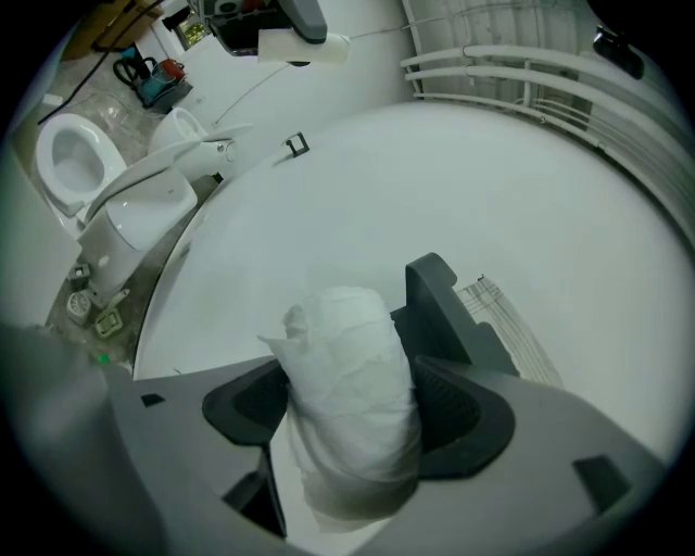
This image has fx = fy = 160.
Give the depth of pixel [332, 238] relative to the camera.
a. 42.7 cm
b. 64.1 cm
c. 28.4 cm
d. 96.2 cm
Answer: c
Which one is closer up, pixel [255, 216] or pixel [267, 382]?
a. pixel [255, 216]
b. pixel [267, 382]
Answer: b
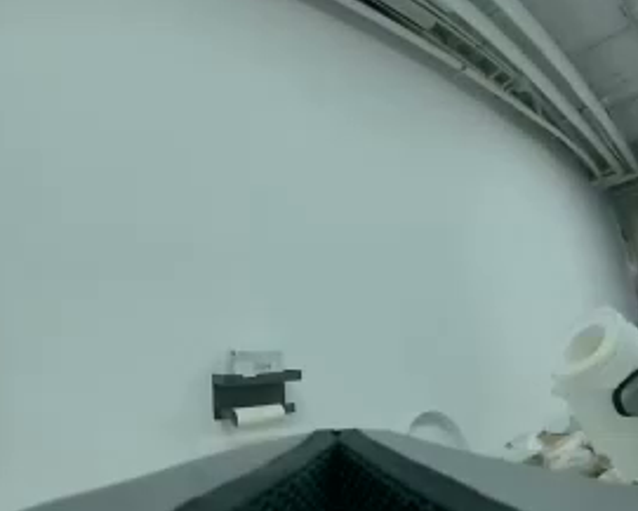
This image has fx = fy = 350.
Give the depth of pixel [382, 260] relative to the camera.
a. 207.2 cm
b. 743.6 cm
c. 109.4 cm
d. 392.6 cm
Answer: c
Which one is closer up, pixel [361, 182] or pixel [304, 264]?
a. pixel [361, 182]
b. pixel [304, 264]
Answer: b
